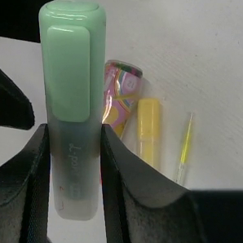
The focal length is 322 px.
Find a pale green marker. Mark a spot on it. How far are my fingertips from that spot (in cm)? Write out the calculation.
Where the fingertips would meet: pixel (76, 125), depth ~ 14.9 cm
Pale green marker: pixel (73, 90), depth ~ 11.7 cm
Forward = object depth - fingertip depth = 11.7 - 14.9 = -3.2 cm
Right of the fingertips ~ -0.1 cm
Down from the fingertips ~ -1.6 cm
Straight-line distance = sqrt(forward**2 + right**2 + down**2) = sqrt((-3.2)**2 + (-0.1)**2 + (-1.6)**2) = 3.6 cm
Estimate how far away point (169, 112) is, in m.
0.346
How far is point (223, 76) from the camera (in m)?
0.332
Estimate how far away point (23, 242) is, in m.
0.068
